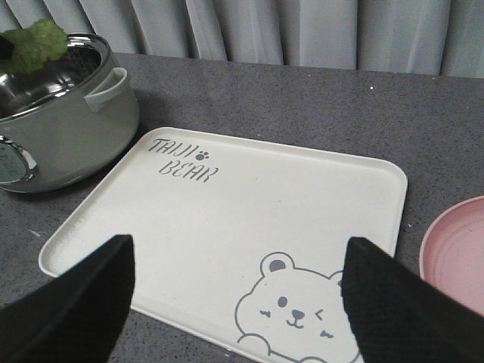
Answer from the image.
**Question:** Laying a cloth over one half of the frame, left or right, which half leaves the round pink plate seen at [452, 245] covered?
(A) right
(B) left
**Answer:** (A) right

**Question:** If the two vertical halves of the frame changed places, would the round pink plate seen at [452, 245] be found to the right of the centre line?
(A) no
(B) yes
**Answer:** (A) no

